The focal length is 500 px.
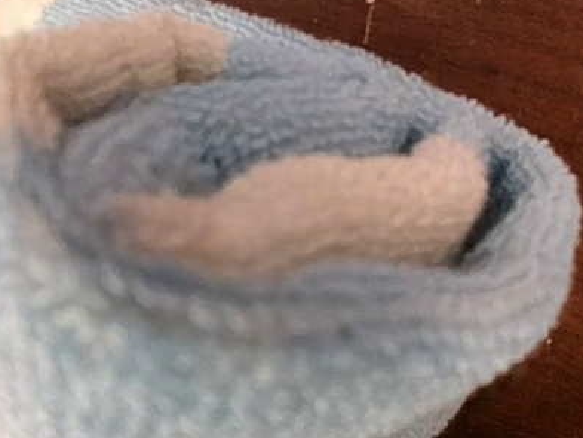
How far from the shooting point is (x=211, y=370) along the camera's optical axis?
6.5 centimetres

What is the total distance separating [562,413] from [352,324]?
44mm

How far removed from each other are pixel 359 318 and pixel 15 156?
0.058 meters

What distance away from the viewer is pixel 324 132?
0.240 feet

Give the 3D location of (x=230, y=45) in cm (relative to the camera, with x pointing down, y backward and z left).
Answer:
(-2.9, -8.2, 1.1)

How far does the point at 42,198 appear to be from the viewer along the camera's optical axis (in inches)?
2.74

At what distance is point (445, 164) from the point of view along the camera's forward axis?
68 mm

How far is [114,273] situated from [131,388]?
1.6cm

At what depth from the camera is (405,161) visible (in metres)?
0.069

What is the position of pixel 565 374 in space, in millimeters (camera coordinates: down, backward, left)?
(26, -72, -45)

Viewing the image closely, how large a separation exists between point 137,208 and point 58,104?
0.025 metres

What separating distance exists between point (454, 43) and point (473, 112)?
0.041 feet

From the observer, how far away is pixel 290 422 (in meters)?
0.065

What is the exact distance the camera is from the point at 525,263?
64mm

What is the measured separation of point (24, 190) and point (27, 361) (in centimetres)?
2.6

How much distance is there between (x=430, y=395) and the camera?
0.210ft

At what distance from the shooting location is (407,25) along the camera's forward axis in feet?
0.266

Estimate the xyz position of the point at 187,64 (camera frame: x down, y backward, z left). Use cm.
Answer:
(-2.6, -8.1, 1.8)
